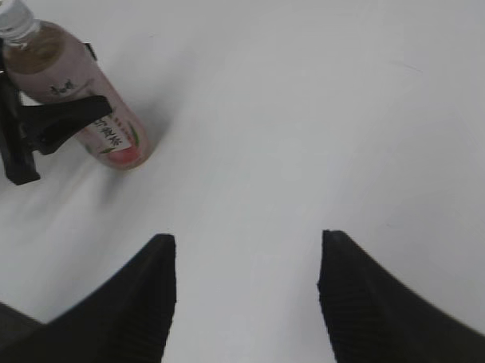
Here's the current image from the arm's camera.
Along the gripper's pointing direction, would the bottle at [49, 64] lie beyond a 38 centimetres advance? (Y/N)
N.
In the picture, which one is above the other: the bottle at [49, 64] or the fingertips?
The bottle at [49, 64].
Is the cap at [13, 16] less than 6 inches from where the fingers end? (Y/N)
N.
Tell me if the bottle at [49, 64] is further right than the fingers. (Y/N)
N.
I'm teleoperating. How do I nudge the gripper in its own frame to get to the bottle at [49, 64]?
Left by 14.2 centimetres / up by 2.9 centimetres / forward by 20.2 centimetres.
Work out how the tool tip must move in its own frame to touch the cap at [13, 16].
Left by 15.1 centimetres / up by 6.2 centimetres / forward by 18.5 centimetres.
